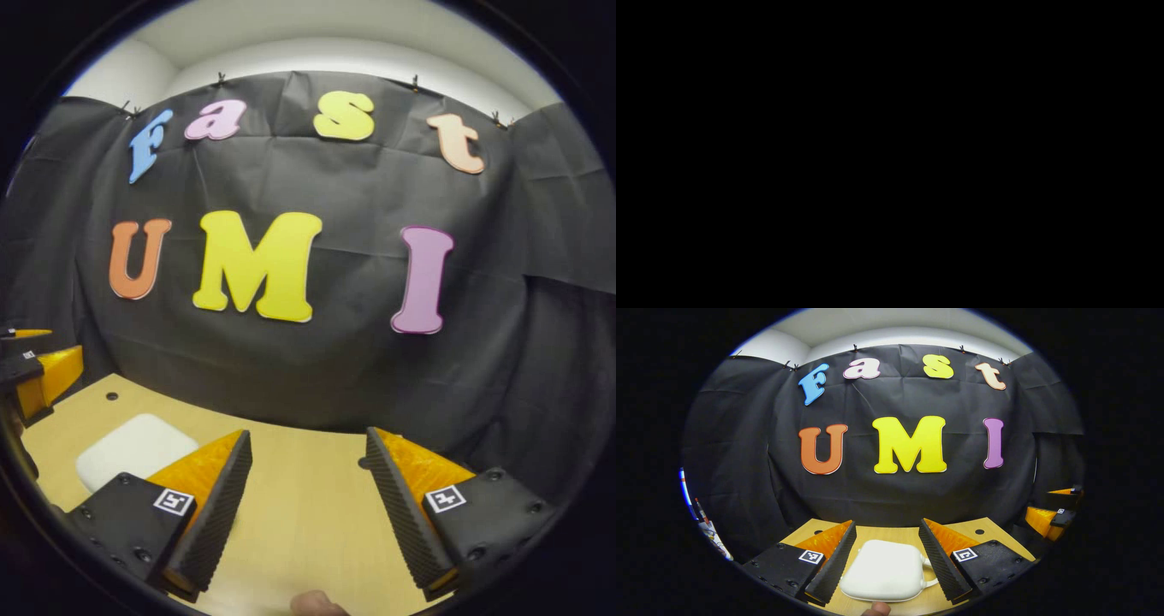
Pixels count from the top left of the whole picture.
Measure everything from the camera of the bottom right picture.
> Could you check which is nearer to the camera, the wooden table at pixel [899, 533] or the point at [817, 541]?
The point at [817, 541].
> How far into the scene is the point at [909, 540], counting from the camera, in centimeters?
53.7 centimeters.
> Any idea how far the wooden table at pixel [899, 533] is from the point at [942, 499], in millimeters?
288 millimeters.
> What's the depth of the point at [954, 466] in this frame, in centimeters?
58.3 centimeters.
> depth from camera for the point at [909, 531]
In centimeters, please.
61.0 centimeters.
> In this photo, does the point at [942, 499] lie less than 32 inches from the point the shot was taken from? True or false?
True.
